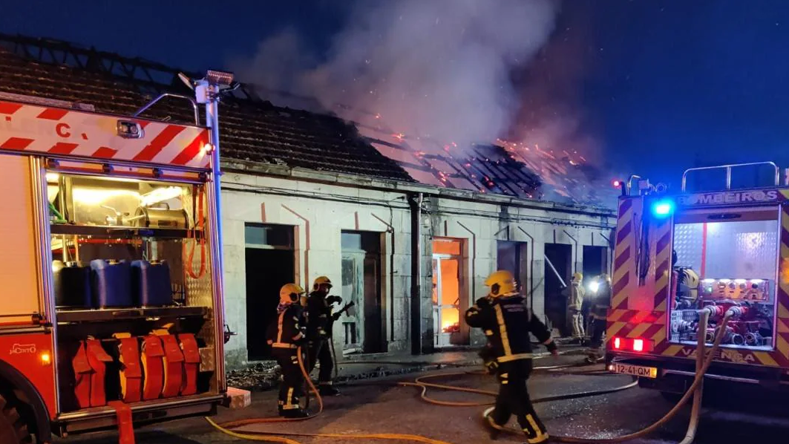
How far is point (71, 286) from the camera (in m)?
4.523
